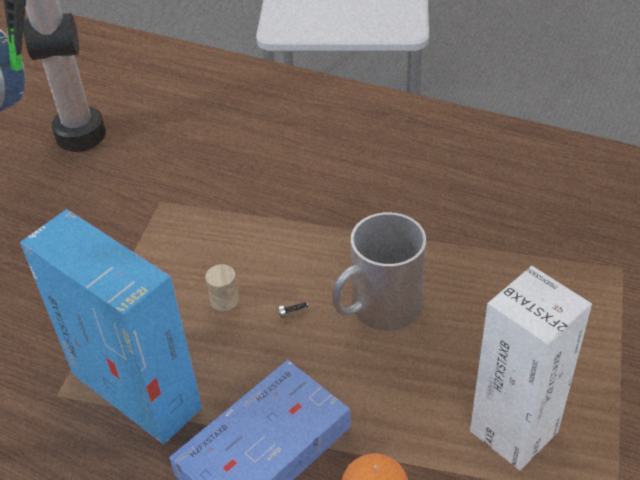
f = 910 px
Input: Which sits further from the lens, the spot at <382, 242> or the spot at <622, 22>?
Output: spot at <622, 22>
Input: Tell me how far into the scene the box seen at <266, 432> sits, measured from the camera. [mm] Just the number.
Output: 934
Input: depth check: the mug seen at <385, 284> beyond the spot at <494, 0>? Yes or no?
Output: No
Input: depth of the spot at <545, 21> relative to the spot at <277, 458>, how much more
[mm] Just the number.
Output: 2220
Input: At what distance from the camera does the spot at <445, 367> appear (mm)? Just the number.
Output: 1027
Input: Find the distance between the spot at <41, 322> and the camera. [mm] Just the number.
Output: 1099
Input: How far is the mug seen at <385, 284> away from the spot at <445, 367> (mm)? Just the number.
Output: 119
